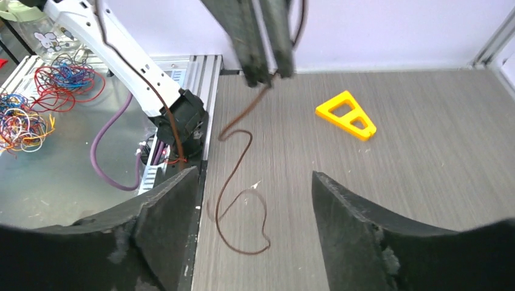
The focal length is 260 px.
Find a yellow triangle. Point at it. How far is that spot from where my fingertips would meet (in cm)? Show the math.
Where the fingertips would meet: at (253, 176), depth ≈ 14.9 cm
Yellow triangle: at (344, 99), depth ≈ 60.8 cm
Ahead = object depth - fingertip depth = 60.8 - 14.9 = 45.9 cm
Right of the fingertips ≈ 20.0 cm
Down from the fingertips ≈ -12.5 cm
Distance = √(ahead² + right² + down²) = √(45.9² + 20.0² + (-12.5)²) = 51.6 cm
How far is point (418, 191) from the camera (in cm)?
49.0
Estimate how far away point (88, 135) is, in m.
0.598
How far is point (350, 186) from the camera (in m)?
0.502
